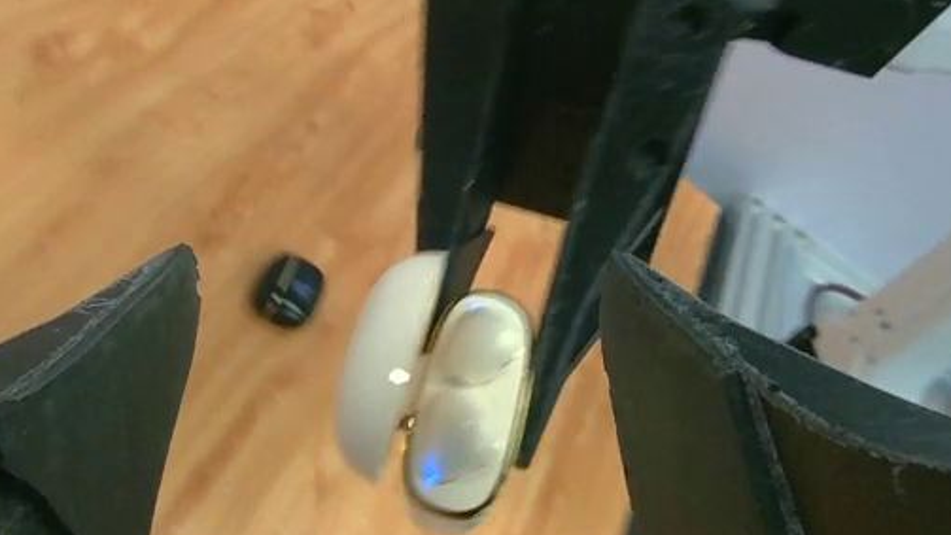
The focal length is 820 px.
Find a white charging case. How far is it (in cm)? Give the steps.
Position in the image: (397, 380)
Edges: (345, 371), (525, 412)
Apparent span = sqrt((525 - 345)^2 + (412 - 371)^2) = 185 px
Real span: about 4.0 cm
Depth = focal length * real span / apparent span = 820 * 4.0 / 185 = 17.7 cm
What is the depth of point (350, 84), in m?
0.737
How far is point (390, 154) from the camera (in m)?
0.708
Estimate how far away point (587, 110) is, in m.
0.212
